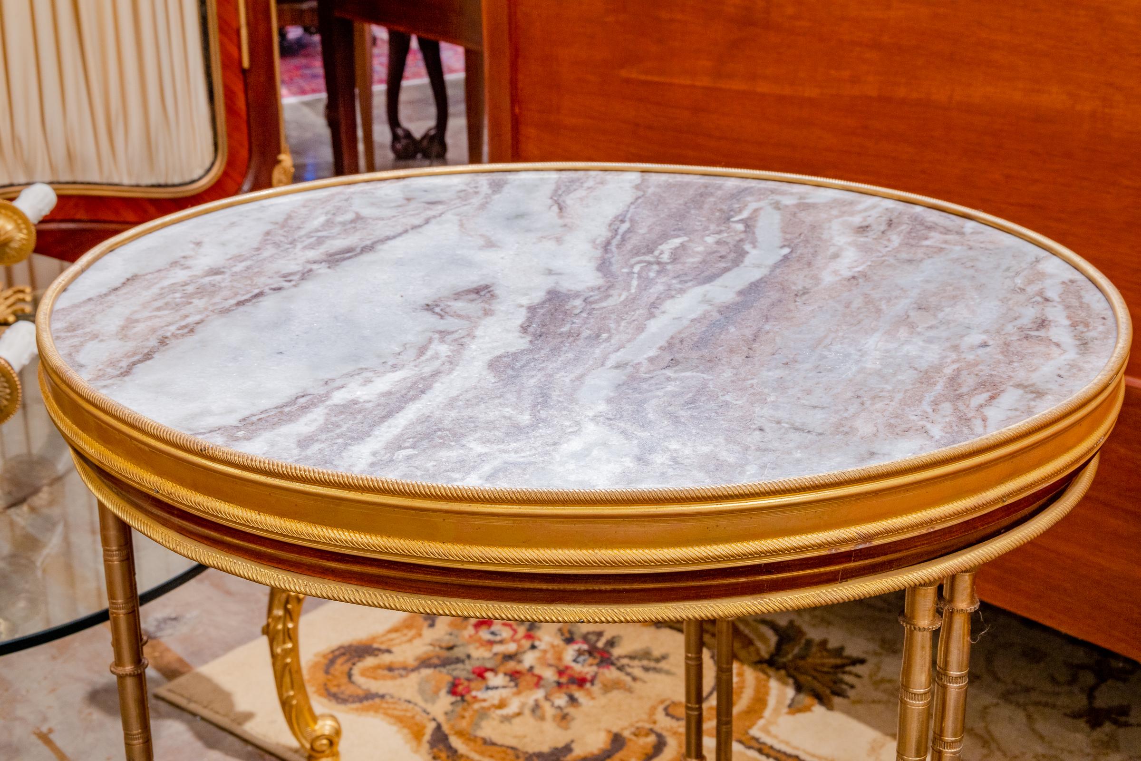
(1) How far from the camera would you say the dark wood trim at (583, 582) is?
[1] 66.6cm
[2] 38.8cm
[3] 114.5cm
[4] 22.6cm
Solution: [3] 114.5cm
(2) Taking depth into account, what's the distance between the dark wood trim at (583, 582) and the spot at (969, 511)?
[1] 25.6cm
[2] 46.7cm
Solution: [1] 25.6cm
(3) I want to know how far the gilt bronze rim at (581, 515) is from the camera.
[1] 211.2cm
[2] 404.3cm
[3] 110.4cm
Solution: [3] 110.4cm
(4) Say the depth of the spot at (969, 511).
[1] 169.7cm
[2] 117.9cm
Solution: [2] 117.9cm
(5) Could you work out the distance between the spot at (754, 485) and the gilt bronze rim at (581, 515)?
[1] 6.8cm
[2] 10.7cm
Solution: [2] 10.7cm
